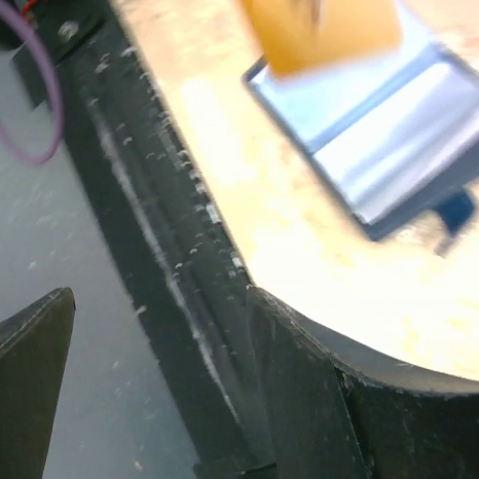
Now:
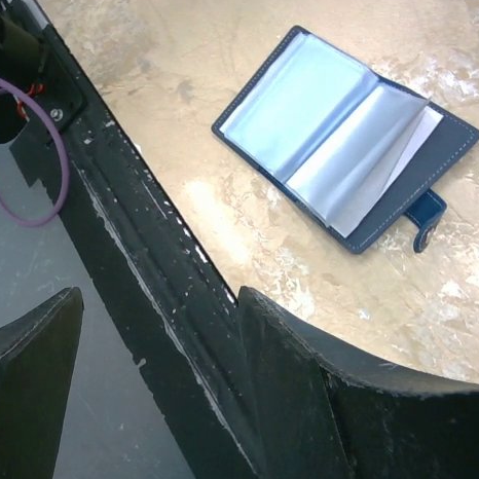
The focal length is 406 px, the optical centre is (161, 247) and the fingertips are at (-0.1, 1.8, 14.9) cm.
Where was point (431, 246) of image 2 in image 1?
[453, 244]
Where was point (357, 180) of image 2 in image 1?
[396, 167]
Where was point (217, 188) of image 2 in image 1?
[240, 143]
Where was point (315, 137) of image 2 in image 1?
[356, 110]
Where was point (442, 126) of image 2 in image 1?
out of view
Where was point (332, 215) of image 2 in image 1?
[360, 200]
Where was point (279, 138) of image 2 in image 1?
[316, 106]
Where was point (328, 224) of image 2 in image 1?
[354, 210]
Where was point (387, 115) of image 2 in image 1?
[441, 101]
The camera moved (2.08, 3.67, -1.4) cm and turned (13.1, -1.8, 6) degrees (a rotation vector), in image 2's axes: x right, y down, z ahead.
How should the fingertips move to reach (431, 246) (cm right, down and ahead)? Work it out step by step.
Match in image 1: (453, 244)
Lens distortion: small
Corrected for the turn = (453, 244) rotated by (-13.1, 1.8, -6) degrees = (481, 306)
Shift in y = 306 - 246 = 60 px
Pixels from centre = 306 - 247 = 59 px
Depth = (focal length * move down - pixels from centre * move ahead) / shift = (406 * 3.67 - 59 * (-1.4)) / 60 = (1490.02 - (-82.6)) / 60 = 1572.62 / 60 = 26.2 cm
Right of the camera ~ 17.7 cm
Down from the camera ~ -0.1 cm
From the fingertips = (right, down, depth) - fingertips = (17.7, -0.1, 26.2) - (-0.1, 1.8, 14.9) = (17.8, -1.9, 11.3) cm
If I closed now, would that point be between the fingertips? no
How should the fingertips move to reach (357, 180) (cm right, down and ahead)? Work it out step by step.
Match in image 1: (396, 167)
Lens distortion: small
Corrected for the turn = (396, 167) rotated by (-13.1, 1.8, -6) degrees = (402, 236)
Shift in y = 236 - 180 = 56 px
Pixels from centre = 236 - 247 = -11 px
Depth = (focal length * move down - pixels from centre * move ahead) / shift = (406 * 3.67 - (-11) * (-1.4)) / 56 = (1490.02 - 15.4) / 56 = 1474.62 / 56 = 26.3 cm
Right of the camera ~ 12.8 cm
Down from the camera ~ -4.4 cm
From the fingertips = (right, down, depth) - fingertips = (12.8, -4.4, 26.3) - (-0.1, 1.8, 14.9) = (12.9, -6.2, 11.4) cm
If I closed now, would that point be between the fingertips? no
